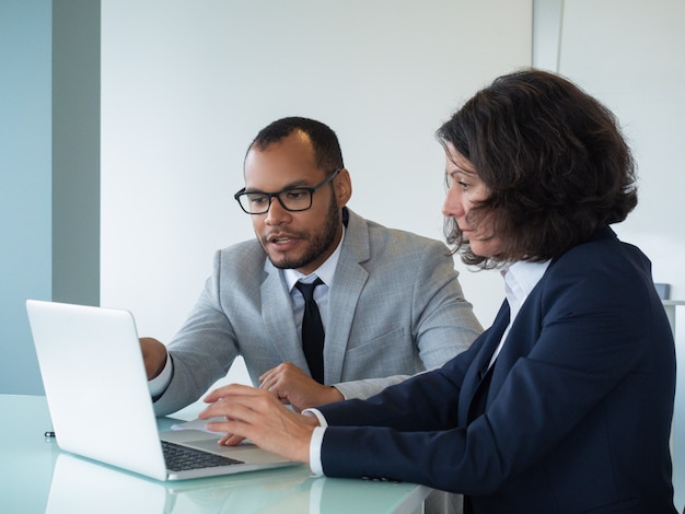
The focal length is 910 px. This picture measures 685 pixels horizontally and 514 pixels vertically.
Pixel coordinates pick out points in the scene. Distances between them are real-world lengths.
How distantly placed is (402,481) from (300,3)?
372cm

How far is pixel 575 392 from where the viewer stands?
4.56 ft

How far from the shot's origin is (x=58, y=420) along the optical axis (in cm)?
161

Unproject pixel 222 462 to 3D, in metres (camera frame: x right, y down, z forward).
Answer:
(-0.20, 0.34, 1.49)

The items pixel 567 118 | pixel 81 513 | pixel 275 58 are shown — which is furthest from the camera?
pixel 275 58

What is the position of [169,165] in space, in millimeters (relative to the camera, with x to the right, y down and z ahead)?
(-958, -505, 5027)

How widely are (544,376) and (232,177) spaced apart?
369cm

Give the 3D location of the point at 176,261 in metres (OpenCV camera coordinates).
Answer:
(-0.92, 0.03, 5.04)

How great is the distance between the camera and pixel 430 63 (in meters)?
4.46

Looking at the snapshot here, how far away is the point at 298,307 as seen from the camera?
8.04 feet

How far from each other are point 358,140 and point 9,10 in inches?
73.8

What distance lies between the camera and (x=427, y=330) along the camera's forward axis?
237 centimetres

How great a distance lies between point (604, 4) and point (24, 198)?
263cm

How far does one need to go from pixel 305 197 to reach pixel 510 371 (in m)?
1.04

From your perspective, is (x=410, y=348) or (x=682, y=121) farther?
(x=682, y=121)

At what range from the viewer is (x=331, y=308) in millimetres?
2379

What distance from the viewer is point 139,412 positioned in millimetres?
1406

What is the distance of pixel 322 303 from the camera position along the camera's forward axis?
245cm

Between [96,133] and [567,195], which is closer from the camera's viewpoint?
[567,195]

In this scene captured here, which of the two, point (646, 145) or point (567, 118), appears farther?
point (646, 145)

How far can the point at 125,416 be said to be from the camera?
1.43m

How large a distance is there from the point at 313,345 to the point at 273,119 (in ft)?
8.43

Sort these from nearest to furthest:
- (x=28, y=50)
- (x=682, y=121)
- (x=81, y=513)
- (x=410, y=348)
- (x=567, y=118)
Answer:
1. (x=81, y=513)
2. (x=567, y=118)
3. (x=410, y=348)
4. (x=28, y=50)
5. (x=682, y=121)
